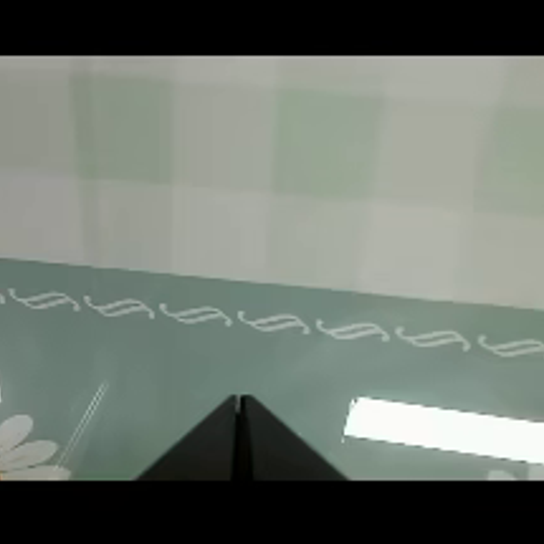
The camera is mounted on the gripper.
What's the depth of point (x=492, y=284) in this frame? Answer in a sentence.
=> The depth is 26.7 cm.
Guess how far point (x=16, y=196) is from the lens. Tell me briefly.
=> 25.2 cm or so.
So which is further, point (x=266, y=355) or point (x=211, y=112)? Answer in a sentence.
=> I think point (x=266, y=355).
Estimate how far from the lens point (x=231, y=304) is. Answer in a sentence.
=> I'd say 27.3 cm.
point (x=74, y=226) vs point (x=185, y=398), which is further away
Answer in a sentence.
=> Point (x=185, y=398) is the more distant one.
